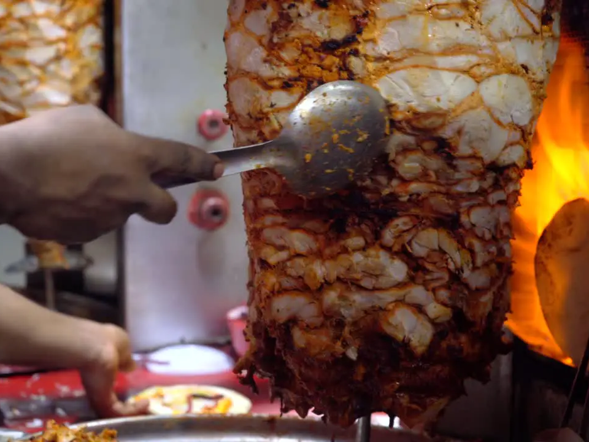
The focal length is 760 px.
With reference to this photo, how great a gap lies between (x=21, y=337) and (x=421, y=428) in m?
0.78

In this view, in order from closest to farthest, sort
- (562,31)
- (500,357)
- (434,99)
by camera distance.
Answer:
1. (434,99)
2. (562,31)
3. (500,357)

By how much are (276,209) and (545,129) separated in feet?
1.40

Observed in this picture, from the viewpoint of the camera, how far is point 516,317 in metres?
1.11

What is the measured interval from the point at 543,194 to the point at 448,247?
30cm

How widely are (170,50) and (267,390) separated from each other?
957 millimetres

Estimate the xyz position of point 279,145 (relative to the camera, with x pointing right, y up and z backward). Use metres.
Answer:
(-0.01, 0.07, -0.74)

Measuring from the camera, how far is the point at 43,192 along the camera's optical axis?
598 millimetres

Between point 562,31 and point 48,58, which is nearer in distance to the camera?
point 562,31

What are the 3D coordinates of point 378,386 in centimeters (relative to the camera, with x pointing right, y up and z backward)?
(9, -18, -84)

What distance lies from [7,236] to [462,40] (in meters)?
3.19

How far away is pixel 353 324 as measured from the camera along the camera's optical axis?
81 cm

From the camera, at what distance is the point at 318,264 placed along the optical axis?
82 cm

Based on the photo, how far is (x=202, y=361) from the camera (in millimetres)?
2092

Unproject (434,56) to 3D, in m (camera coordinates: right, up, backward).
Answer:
(0.14, 0.17, -0.77)

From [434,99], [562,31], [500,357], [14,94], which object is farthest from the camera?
[14,94]

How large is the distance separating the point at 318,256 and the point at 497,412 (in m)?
0.53

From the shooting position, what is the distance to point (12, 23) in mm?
1924

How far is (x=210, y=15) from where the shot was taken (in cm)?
214

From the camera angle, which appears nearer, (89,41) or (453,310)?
(453,310)

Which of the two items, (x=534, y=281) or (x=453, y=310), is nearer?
(x=453, y=310)

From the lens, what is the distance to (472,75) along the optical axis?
0.78 metres

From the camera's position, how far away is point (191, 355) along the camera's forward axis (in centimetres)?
214
